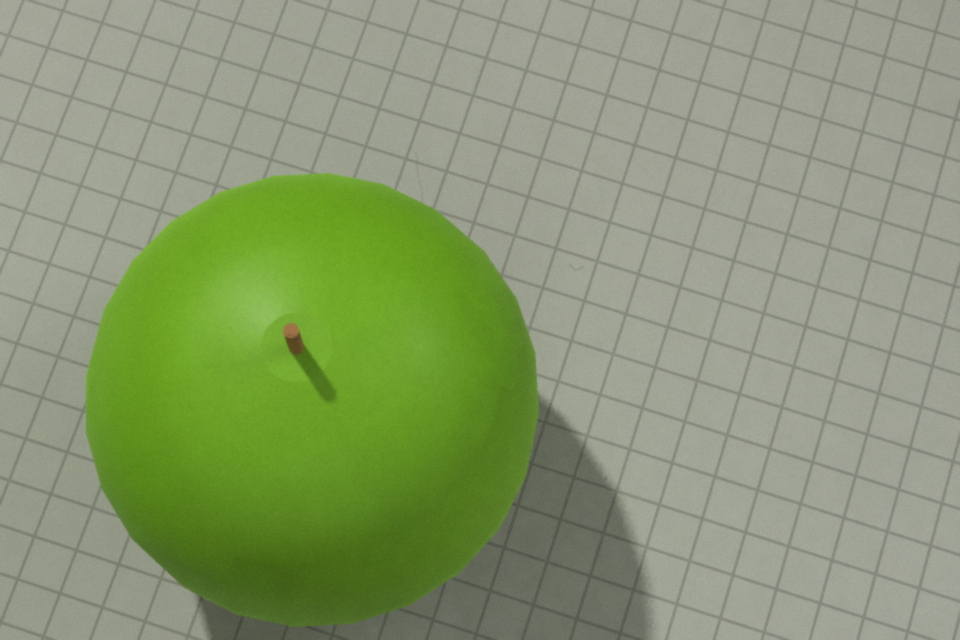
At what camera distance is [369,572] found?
0.321 meters

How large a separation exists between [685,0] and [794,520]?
111 millimetres

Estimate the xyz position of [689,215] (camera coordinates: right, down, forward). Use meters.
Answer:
(0.043, -0.021, 0.395)

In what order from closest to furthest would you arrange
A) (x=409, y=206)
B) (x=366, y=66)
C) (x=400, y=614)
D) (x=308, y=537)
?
(x=308, y=537), (x=409, y=206), (x=400, y=614), (x=366, y=66)

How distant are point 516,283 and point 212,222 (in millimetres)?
83

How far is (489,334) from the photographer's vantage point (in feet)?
1.067

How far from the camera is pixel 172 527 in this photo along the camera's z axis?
320mm

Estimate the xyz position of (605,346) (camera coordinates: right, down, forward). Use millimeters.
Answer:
(25, 5, 388)

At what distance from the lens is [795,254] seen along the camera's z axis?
1.291 feet

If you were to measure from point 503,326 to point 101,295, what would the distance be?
100 millimetres

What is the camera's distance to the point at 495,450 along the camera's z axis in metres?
0.325

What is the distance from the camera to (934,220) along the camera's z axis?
395 mm

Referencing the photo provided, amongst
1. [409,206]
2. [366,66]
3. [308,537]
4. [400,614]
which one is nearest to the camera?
[308,537]

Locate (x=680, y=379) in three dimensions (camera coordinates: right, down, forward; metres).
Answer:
(0.040, 0.012, 0.386)

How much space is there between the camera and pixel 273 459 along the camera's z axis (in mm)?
310

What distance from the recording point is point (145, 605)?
0.374 metres

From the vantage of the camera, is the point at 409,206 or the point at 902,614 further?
the point at 902,614

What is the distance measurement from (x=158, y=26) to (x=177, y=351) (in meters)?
0.114

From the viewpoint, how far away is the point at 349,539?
1.034 feet

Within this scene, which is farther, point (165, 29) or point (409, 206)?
point (165, 29)

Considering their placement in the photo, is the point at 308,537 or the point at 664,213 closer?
the point at 308,537

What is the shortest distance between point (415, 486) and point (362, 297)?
32 millimetres

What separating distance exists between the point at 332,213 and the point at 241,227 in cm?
1.5
